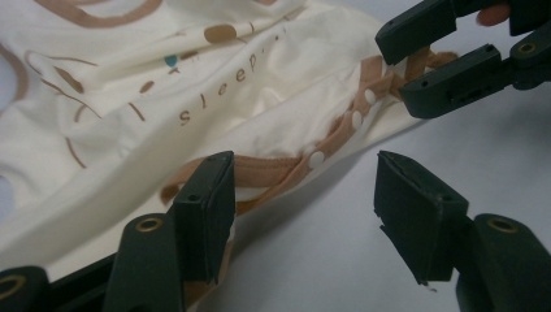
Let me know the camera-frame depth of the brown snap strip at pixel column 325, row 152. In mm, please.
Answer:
About 129 mm from the camera.
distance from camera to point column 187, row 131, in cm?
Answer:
Approximately 14.8 cm.
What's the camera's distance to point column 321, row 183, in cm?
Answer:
15.2 cm from the camera.
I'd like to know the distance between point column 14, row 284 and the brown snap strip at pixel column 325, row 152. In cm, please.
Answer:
I'd say 10.8 cm.
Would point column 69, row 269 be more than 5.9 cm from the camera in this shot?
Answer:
Yes
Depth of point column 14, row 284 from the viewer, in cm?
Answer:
About 5.5 cm from the camera.
